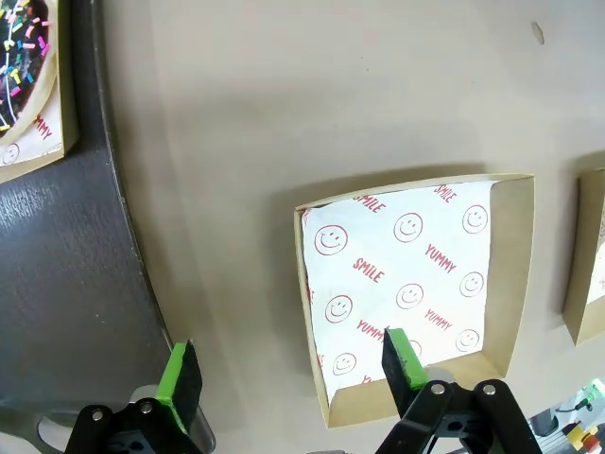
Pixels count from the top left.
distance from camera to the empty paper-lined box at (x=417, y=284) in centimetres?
around 20.4 cm

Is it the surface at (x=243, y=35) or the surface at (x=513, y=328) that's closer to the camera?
the surface at (x=243, y=35)

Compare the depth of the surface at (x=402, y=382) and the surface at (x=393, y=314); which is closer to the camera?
the surface at (x=402, y=382)

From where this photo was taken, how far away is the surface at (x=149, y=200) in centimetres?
around 17.7 cm

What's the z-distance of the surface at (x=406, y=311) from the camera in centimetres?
around 21.0 cm

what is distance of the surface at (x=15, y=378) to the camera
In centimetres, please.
around 20.3 cm

